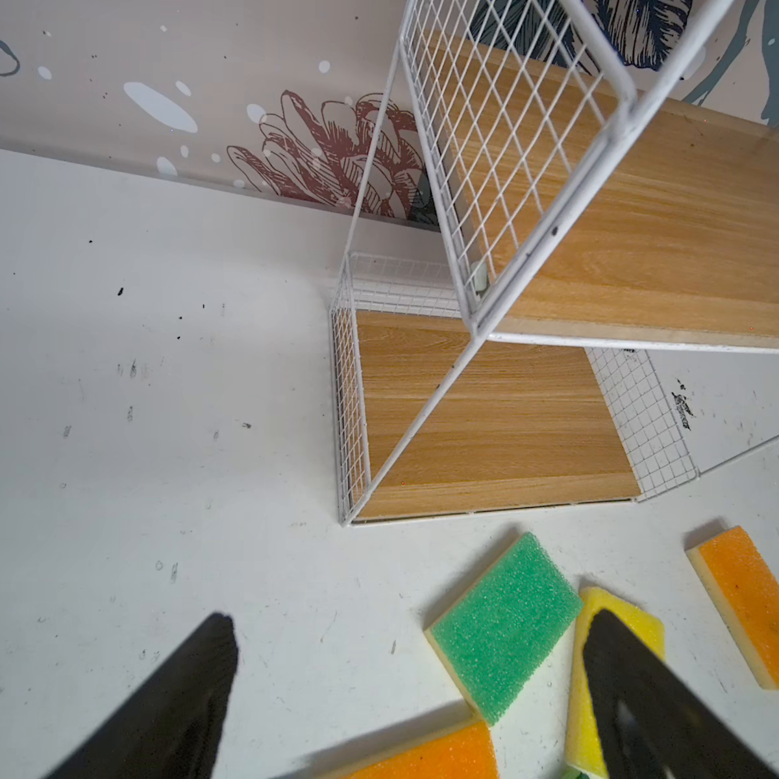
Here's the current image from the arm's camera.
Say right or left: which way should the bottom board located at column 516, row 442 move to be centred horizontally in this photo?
left
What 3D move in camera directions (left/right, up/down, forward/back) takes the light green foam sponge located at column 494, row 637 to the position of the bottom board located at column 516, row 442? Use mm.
40 right, 120 up, 97 forward
